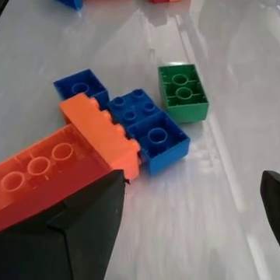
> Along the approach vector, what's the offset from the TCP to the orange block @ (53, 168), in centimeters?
4.2 cm
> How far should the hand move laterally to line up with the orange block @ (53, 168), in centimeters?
Left by 8.1 cm
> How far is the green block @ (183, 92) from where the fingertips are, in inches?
4.1 in
